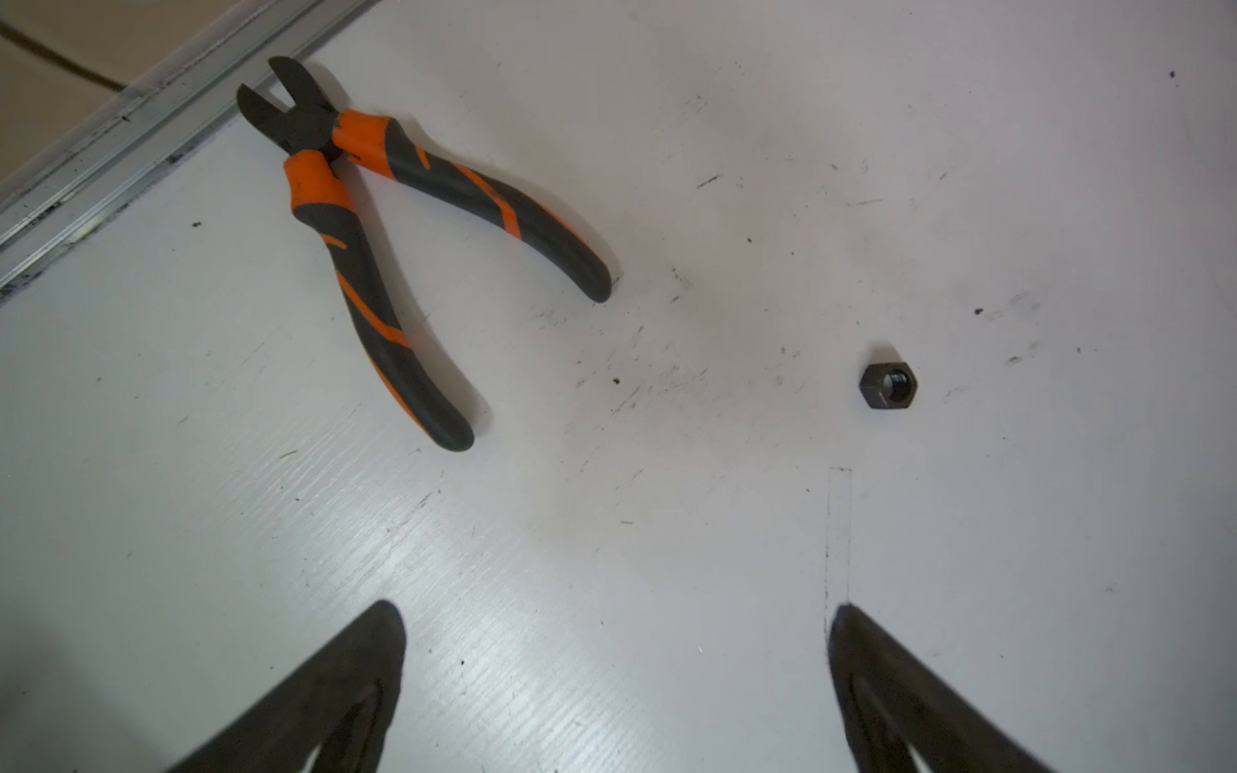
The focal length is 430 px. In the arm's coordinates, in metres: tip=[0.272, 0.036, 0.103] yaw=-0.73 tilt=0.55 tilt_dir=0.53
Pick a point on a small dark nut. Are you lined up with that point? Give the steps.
Small dark nut: at (886, 384)
Where the gripper would land: (572, 523)
Gap right in the image ≈ 0.150 m
Gap up in the image ≈ 0.057 m
Image right, in the arm's axes = (cos(yaw), sin(yaw)) = (cos(-0.73), sin(-0.73)) = (0.745, -0.667)
Image up, in the arm's axes = (-sin(yaw), cos(yaw)) = (0.667, 0.745)
Move = gap right × image right + gap up × image up = 0.150 × (0.745, -0.667) + 0.057 × (0.667, 0.745) = (0.150, -0.058) m
New position = tip + move = (0.272, 0.036) + (0.150, -0.058) = (0.422, -0.022) m
Length of the move = √(0.150² + (-0.058)²) = 0.161 m
Lined up (within 0.02 m)? 0.161 ≥ 0.02, so no
